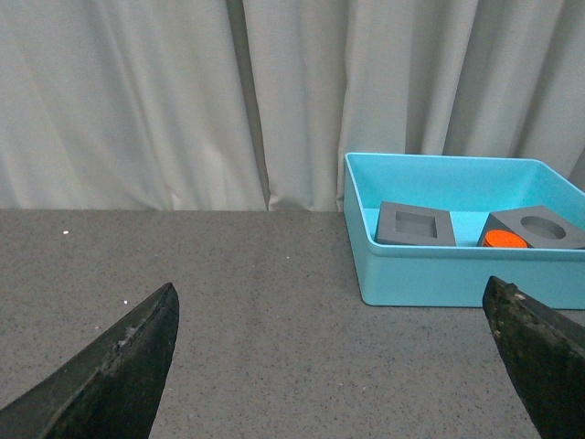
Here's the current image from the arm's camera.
I want to know how far the square-recessed cube near (405, 224) is from the camera. No need to be exact. Answer in a sentence. Measured from the camera, the square-recessed cube near (405, 224) is 472 mm away.
By how much should the gripper move forward to bring its tips level with the box near (549, 281)? No need to be exact. Answer in a sentence. The fingertips would draw level with the box near (549, 281) after a forward move of 251 mm.
Left/right offset of the box near (549, 281) with respect to the end effector? No need to be exact. Answer in a sentence. Lining my fingers up with the box near (549, 281) takes a sideways move of 288 mm to the right.
